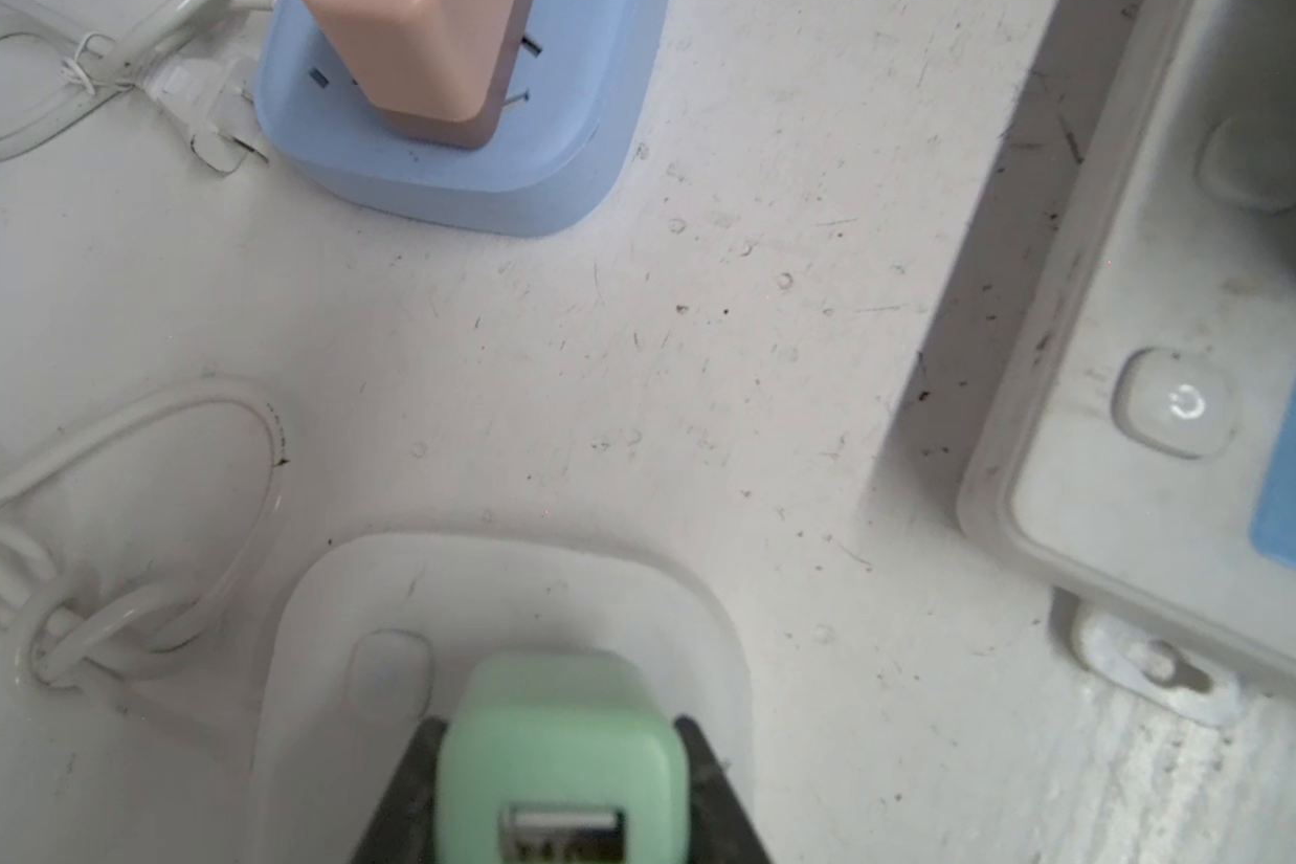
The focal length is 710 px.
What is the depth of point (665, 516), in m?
0.163
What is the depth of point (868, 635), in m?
0.147
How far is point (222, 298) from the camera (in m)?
0.209
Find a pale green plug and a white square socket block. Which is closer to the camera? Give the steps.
Pale green plug: pixel (562, 782), depth ≈ 7.1 cm
White square socket block: pixel (1267, 36), depth ≈ 12.4 cm
Comparison: 7.1 < 12.4
Closer to the camera: pale green plug
